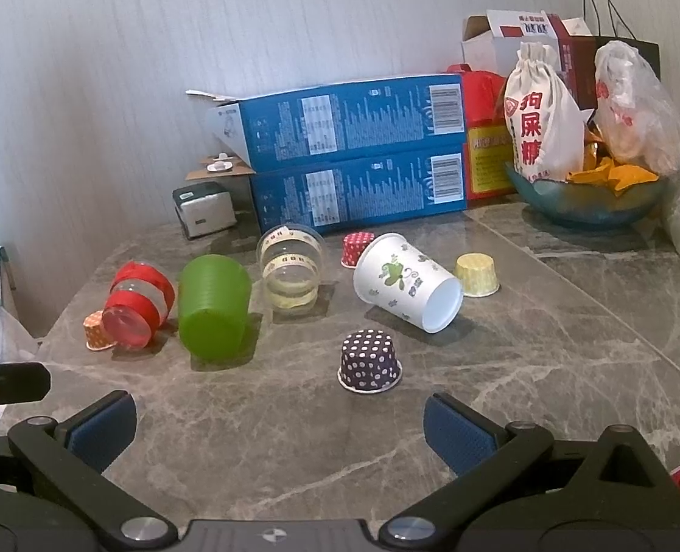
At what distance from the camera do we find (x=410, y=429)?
0.908 feet

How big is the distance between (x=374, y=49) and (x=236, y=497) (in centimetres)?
77.2

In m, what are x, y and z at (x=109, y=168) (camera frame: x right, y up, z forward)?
(-0.422, 0.204, 0.749)

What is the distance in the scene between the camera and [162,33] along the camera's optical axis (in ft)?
2.226

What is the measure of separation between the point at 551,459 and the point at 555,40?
2.818 feet

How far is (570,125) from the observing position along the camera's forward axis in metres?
0.489

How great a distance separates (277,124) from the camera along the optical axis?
0.545 m

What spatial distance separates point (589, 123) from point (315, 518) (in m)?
0.623

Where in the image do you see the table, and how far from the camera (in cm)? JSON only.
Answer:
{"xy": [560, 345], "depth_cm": 32.7}

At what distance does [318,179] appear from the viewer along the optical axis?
0.588 meters

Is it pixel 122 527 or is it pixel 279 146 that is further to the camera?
pixel 279 146

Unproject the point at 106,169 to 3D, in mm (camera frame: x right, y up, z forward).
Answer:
(-426, 202, 748)

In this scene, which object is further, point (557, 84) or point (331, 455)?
point (557, 84)

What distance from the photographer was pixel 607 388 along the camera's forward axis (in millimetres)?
275

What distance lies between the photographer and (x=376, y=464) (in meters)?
0.254

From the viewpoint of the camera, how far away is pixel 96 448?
0.093m

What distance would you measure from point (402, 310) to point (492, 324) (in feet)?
0.264

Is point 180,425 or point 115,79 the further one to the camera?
point 115,79
